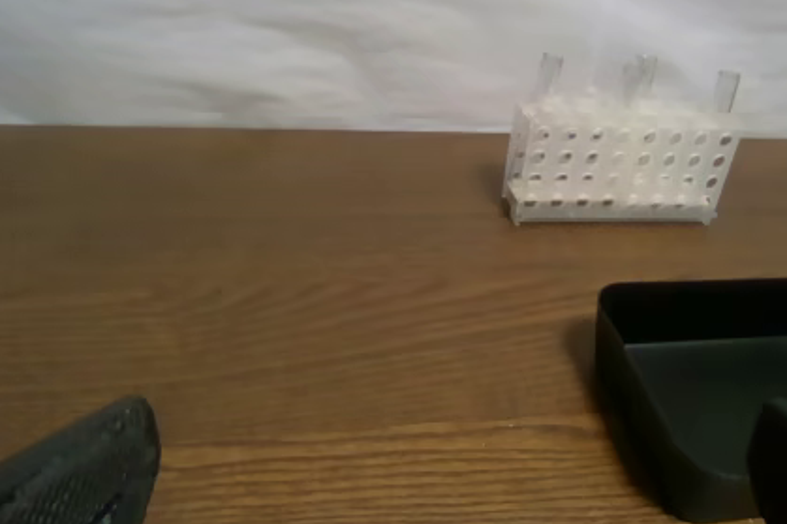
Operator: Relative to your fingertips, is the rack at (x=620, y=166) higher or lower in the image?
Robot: The rack at (x=620, y=166) is higher in the image.
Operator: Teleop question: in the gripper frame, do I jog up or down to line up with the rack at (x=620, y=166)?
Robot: You'd move down.
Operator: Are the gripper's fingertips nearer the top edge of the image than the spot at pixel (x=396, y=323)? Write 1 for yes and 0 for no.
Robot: 0.
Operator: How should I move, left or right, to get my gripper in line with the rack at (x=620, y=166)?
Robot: Right, I think.
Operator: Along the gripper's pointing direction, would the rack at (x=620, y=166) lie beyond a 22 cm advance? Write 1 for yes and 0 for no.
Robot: 1
